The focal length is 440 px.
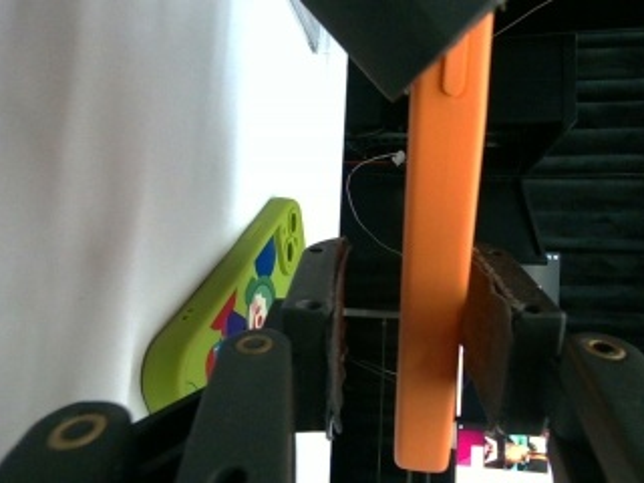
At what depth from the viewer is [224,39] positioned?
0.201m

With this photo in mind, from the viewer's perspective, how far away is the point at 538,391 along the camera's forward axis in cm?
7.1

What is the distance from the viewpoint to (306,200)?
330mm

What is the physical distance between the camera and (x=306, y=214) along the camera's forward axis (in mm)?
331

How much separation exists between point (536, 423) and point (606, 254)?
184.2 cm

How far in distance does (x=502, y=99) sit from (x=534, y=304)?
127.0 cm

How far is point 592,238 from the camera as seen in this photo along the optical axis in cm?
159.8

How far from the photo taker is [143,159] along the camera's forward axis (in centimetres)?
15.0

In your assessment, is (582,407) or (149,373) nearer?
(582,407)

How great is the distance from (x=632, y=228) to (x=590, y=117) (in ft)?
1.521

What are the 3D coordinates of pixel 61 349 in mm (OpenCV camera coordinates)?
(-68, 28, 120)

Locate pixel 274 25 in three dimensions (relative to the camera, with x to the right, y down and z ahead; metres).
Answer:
(-0.027, -0.128, 0.260)

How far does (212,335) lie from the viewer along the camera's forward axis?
174 mm

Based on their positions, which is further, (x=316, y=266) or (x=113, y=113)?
(x=113, y=113)

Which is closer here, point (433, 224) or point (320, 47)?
point (433, 224)

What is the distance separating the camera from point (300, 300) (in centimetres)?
7.8

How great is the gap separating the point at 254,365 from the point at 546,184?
72.41 inches

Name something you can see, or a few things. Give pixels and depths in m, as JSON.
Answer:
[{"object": "case", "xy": [441, 232], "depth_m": 0.074}]
